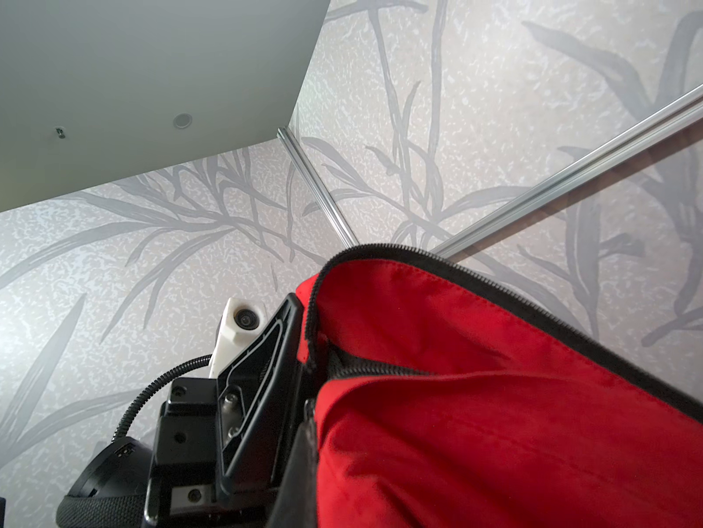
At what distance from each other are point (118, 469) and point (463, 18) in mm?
669

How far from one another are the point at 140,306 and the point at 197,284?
12.4 centimetres

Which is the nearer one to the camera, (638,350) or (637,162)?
(637,162)

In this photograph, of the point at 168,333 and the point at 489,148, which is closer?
the point at 489,148

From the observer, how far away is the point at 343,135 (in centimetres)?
77.1

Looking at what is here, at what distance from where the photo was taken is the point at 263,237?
791mm

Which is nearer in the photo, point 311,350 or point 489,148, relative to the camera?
point 311,350

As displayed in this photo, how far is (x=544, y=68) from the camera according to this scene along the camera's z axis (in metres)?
0.457

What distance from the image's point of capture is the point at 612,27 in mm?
400

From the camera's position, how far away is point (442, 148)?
0.606 m

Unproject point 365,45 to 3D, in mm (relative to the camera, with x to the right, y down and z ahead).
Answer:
(26, -425, 630)

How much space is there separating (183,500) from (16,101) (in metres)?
2.157

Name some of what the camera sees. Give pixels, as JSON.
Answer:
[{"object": "red cloth", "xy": [498, 412]}]

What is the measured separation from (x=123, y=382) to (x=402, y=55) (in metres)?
0.818

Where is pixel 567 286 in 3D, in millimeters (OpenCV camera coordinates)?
(356, 35, 544)

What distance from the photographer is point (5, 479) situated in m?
0.427

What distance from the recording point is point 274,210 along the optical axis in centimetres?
83.5

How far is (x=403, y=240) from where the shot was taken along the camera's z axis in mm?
770
